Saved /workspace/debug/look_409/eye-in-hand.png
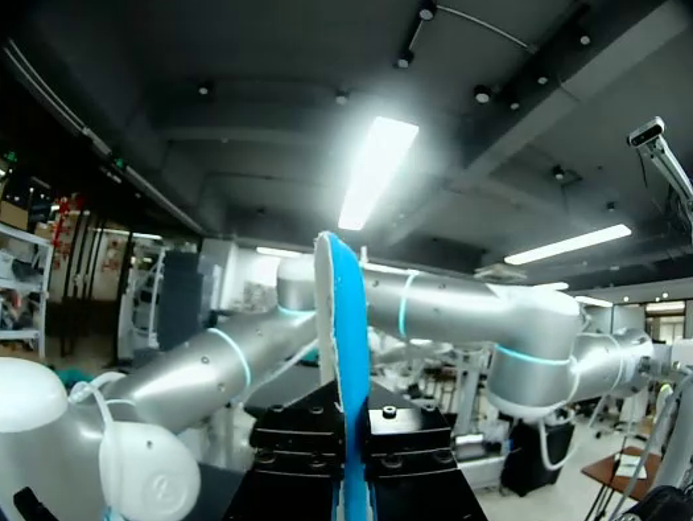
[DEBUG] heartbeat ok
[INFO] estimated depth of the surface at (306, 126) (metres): 2.67
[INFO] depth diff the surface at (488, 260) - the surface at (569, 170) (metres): 2.50
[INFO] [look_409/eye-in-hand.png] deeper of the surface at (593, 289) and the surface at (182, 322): surface at (593, 289)
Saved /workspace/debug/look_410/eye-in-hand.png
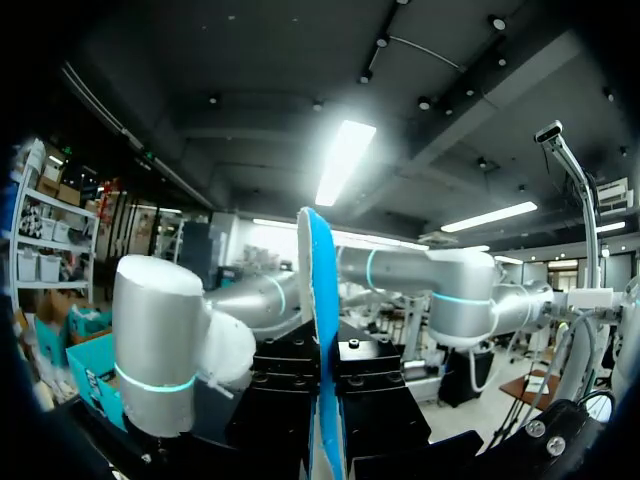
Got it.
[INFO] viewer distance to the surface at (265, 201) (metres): 5.00
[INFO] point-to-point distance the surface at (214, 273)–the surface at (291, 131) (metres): 2.06
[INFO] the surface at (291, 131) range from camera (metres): 2.56
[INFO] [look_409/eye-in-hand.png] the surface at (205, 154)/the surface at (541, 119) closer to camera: surface at (541, 119)
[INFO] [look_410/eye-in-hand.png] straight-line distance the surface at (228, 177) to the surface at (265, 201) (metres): 1.13
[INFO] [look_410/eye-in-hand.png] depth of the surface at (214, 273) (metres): 1.84
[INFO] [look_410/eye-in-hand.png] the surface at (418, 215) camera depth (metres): 4.76
